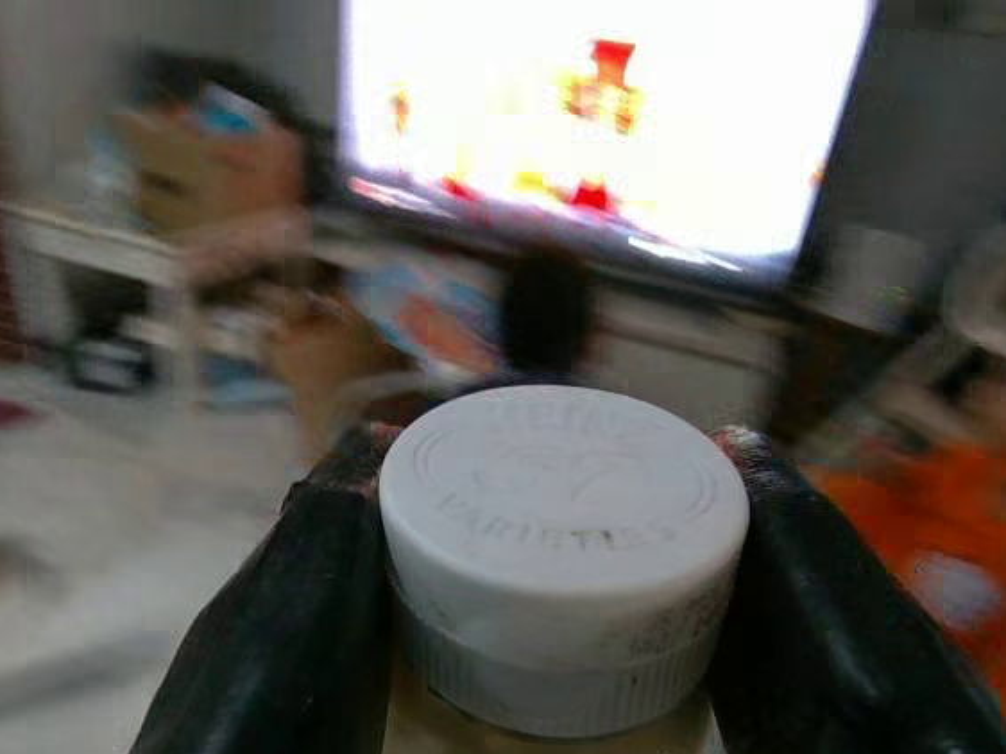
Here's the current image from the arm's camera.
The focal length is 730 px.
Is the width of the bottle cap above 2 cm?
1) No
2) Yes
2)
